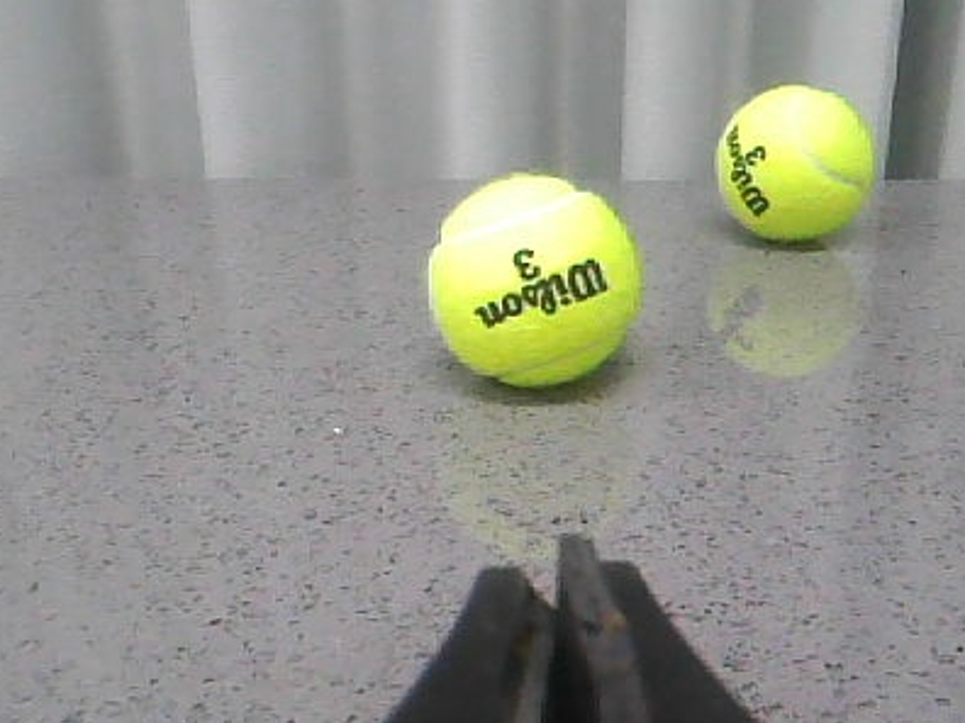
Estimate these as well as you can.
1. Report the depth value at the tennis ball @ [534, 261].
About 13.7in
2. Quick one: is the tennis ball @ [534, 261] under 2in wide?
No
